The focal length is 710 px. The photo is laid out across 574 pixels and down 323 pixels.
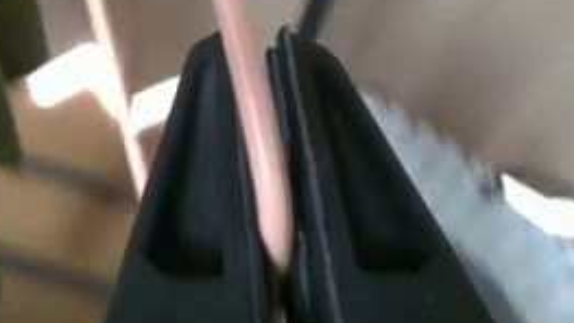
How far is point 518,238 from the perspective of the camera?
77.5 centimetres

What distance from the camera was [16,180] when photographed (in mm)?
1082

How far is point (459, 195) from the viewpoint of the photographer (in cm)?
78.3

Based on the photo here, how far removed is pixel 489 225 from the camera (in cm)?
77.9
